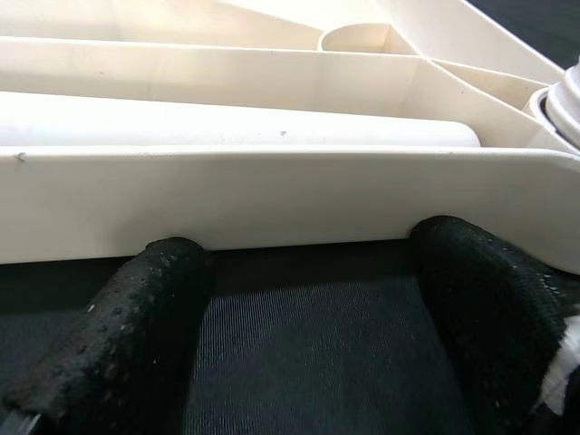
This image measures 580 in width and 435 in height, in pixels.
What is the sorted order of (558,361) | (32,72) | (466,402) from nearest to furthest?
1. (558,361)
2. (466,402)
3. (32,72)

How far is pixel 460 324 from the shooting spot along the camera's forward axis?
0.273ft

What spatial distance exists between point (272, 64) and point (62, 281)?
0.089 metres

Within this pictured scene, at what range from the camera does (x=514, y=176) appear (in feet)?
0.282

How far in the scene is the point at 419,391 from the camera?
0.281 ft

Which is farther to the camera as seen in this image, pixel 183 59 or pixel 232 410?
pixel 183 59

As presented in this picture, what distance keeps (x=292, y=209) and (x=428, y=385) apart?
0.174 feet

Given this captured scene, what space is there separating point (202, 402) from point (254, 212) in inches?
1.76

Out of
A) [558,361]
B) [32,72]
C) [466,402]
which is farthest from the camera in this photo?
[32,72]

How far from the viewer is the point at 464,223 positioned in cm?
9.2

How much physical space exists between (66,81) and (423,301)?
0.124 metres

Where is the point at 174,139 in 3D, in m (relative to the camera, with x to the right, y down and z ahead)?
(-0.030, -0.019, 0.093)

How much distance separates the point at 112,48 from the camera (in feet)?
0.361

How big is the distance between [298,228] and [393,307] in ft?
0.109

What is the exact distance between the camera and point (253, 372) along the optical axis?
8.5 centimetres

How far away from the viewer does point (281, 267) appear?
0.103 metres

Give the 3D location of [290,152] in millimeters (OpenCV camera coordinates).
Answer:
(0, -13, 74)

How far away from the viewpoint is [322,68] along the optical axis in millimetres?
126

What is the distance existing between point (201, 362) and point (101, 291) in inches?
1.26

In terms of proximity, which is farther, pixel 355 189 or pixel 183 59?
pixel 183 59

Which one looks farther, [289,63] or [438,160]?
[289,63]

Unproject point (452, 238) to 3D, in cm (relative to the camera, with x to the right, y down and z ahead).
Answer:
(3.9, 0.5, 8.8)

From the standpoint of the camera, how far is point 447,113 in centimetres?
12.6
